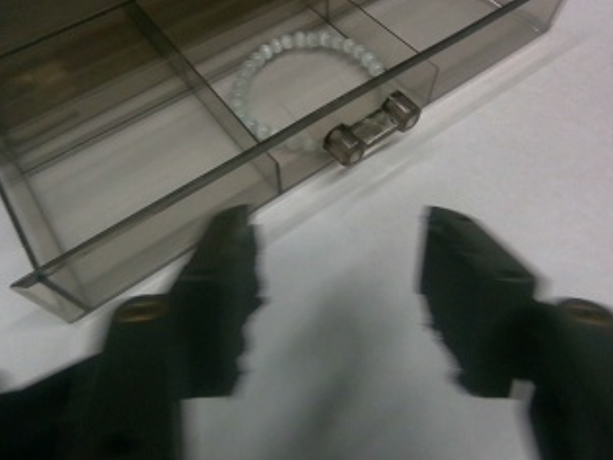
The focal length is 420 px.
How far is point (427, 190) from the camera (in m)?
0.15
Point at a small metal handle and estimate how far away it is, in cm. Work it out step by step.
Location: (349, 139)
Edges: (330, 154), (413, 102)
Apparent size = sqrt((413 - 330)^2 + (154 - 102)^2) = 98 px
True size: about 3.4 cm
Depth = focal length * true size / apparent size = 420 * 3.4 / 98 = 14.6 cm
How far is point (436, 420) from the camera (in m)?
0.11
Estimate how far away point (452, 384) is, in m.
0.12
